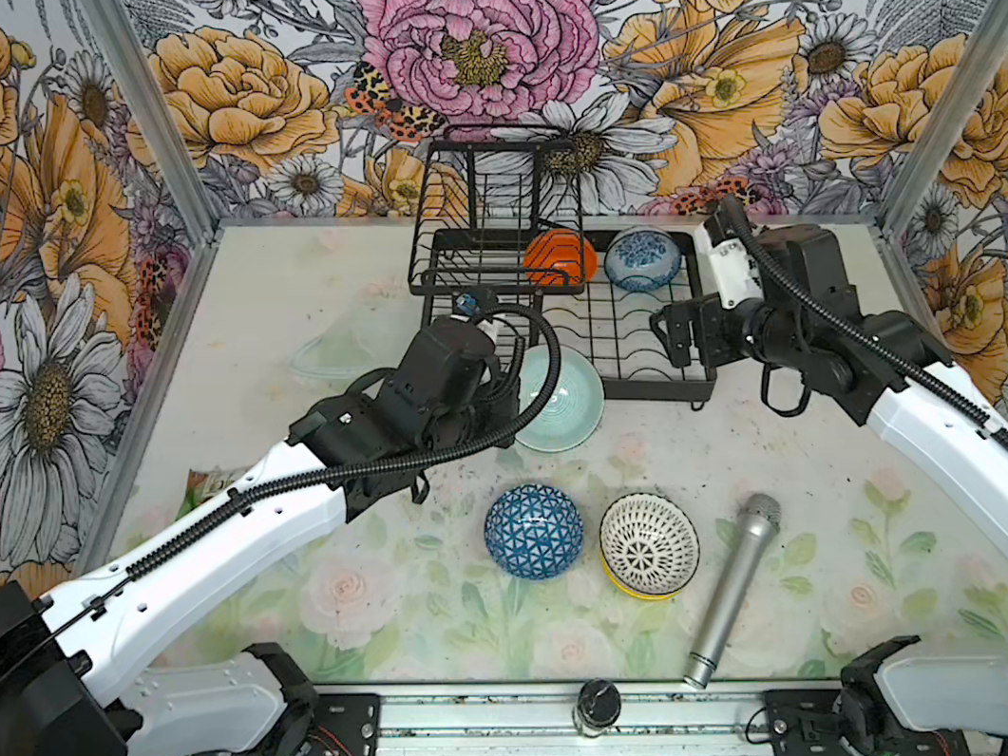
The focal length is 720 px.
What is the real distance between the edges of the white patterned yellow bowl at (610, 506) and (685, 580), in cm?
11.3
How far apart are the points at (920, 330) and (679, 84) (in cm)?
63.8
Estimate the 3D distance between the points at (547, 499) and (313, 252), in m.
0.595
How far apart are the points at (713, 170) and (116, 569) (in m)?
1.020
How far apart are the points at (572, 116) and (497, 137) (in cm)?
12.5
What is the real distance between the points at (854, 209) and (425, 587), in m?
0.960
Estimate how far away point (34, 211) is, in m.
0.842
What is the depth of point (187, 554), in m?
0.452
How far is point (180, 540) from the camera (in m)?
0.456
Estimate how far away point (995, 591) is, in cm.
85.2
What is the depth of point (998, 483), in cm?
46.3
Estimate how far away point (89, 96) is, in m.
0.952
